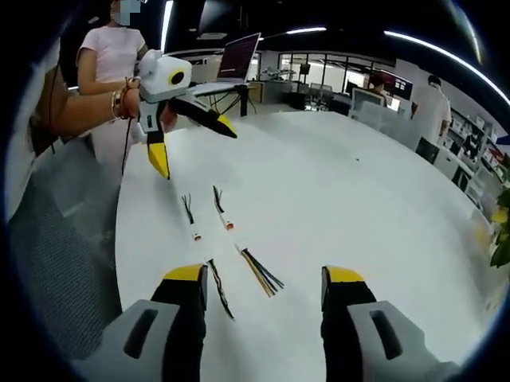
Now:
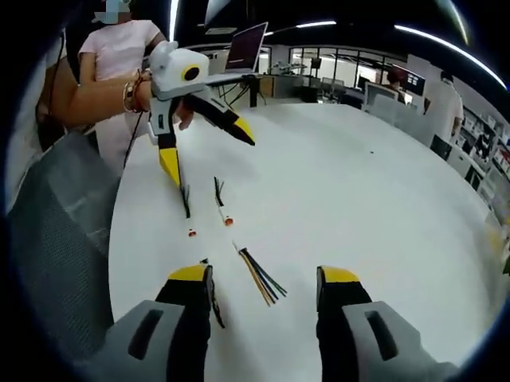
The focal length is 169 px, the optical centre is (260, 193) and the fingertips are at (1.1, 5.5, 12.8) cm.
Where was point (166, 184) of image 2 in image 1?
[168, 193]
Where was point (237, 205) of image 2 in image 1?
[236, 210]
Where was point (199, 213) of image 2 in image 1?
[202, 219]
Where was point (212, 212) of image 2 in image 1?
[213, 218]
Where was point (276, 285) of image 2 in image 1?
[275, 279]
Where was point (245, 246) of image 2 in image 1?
[246, 247]
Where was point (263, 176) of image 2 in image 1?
[256, 182]
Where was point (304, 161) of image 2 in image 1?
[294, 169]
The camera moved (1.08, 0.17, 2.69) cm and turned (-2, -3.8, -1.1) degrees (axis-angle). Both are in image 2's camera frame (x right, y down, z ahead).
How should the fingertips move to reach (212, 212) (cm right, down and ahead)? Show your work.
Match in image 1: (213, 218)
Lens distortion: small
Corrected for the turn = (213, 218) rotated by (2, 3.8, 1.1) degrees = (225, 211)
Disparity in x = 225 - 212 = 13 px
Pixels from centre = 225 - 260 = -35 px
Depth = (focal length * move right - pixels from centre * move ahead) / disparity = (169 * 1.08 - (-35) * 2.69) / 13 = (182.52 - (-94.15)) / 13 = 276.67 / 13 = 21.3 cm
Right of the camera ≈ -6.2 cm
Down from the camera ≈ 2.5 cm
Offset = (right, down, depth) - fingertips = (-6.2, 2.5, 21.3) - (1.1, 5.5, 12.8) = (-7.3, -3.0, 8.5) cm
Is that point where the fingertips would close? no
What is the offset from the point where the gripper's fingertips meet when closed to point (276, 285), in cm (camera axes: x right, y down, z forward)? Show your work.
Match in image 1: (275, 279)
Lens distortion: large, but it has little effect on this depth
Corrected for the turn = (275, 279) rotated by (2, 3.8, 1.1) degrees = (284, 273)
Disparity in y = 273 - 285 = -12 px
Pixels from centre = 273 - 193 = 80 px
Depth = (focal length * move down - pixels from centre * move ahead) / disparity = (169 * 0.17 - 80 * 2.69) / (-12) = (28.73 - 215.2) / (-12) = -186.47 / (-12) = 15.5 cm
Right of the camera ≈ 1.6 cm
Down from the camera ≈ 9.5 cm
Offset = (right, down, depth) - fingertips = (1.6, 9.5, 15.5) - (1.1, 5.5, 12.8) = (0.5, 4.0, 2.7) cm
Is that point where the fingertips would close? no
